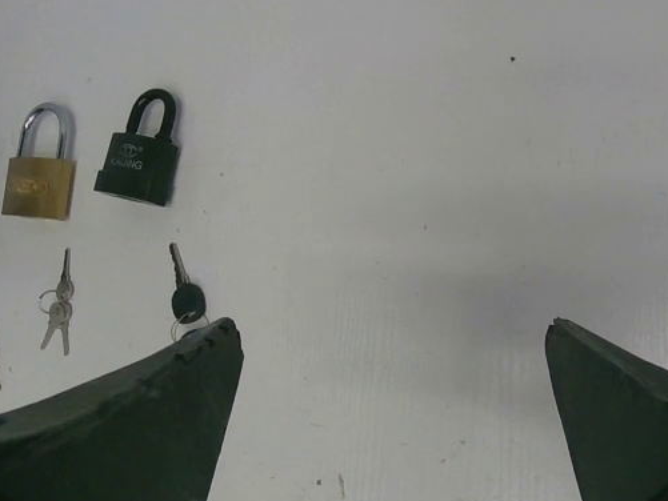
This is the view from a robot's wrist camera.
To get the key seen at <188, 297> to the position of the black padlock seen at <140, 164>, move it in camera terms 36 millimeters left, 97 millimeters up and 0 millimeters forward.
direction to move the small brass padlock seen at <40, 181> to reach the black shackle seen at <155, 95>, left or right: right
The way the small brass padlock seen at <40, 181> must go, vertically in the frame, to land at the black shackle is up.
